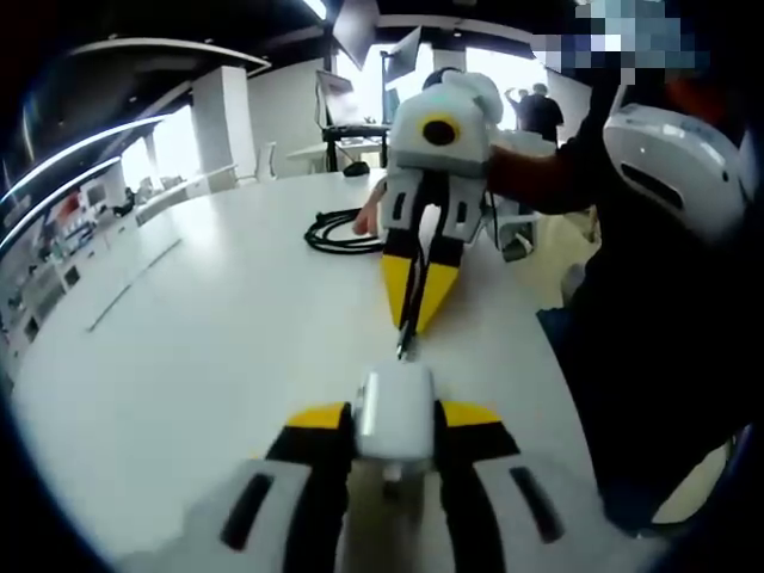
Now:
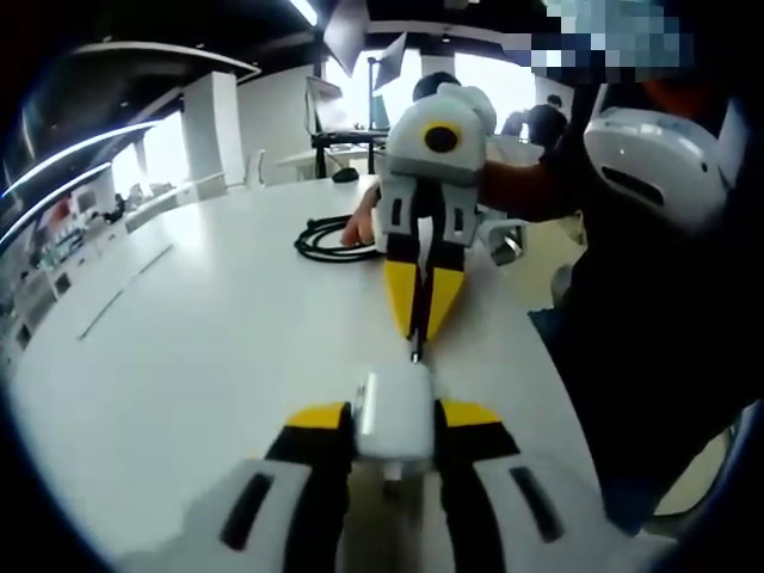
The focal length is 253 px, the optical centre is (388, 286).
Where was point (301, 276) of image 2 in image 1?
[310, 269]
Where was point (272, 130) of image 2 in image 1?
[283, 123]
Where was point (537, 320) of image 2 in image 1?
[546, 319]
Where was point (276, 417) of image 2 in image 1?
[277, 417]
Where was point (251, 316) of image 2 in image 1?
[258, 311]
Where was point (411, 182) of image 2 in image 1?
[416, 175]
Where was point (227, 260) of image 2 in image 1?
[236, 254]
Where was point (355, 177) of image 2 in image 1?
[365, 170]
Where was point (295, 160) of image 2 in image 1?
[306, 153]
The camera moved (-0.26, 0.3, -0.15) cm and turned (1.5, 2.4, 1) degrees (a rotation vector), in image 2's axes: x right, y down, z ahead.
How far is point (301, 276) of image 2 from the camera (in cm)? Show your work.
Match in image 1: (310, 269)
Lens distortion: small
Without the rotation = (310, 269) rotated by (-1.5, -2.4, -1) degrees = (298, 277)
Disparity in x = 298 - 301 = -3 px, too small to triangulate
Depth ≈ 25.0 cm
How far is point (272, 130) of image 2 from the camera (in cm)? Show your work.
Match in image 1: (283, 123)
Lens distortion: too large to triangulate
Depth ≈ 370.8 cm
